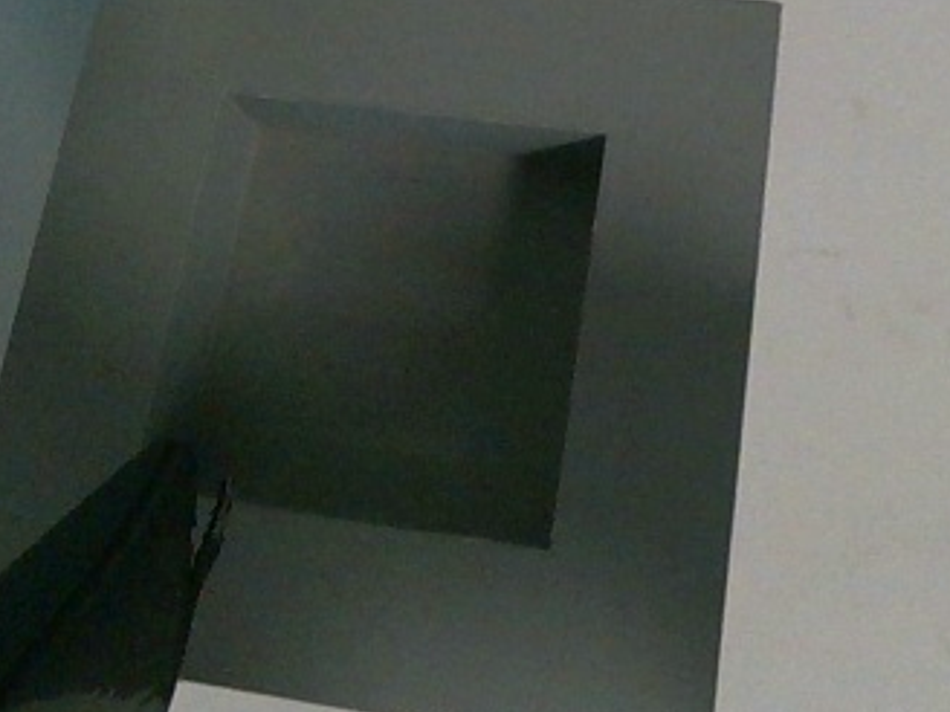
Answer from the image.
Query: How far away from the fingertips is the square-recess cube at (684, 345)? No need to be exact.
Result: about 3 cm
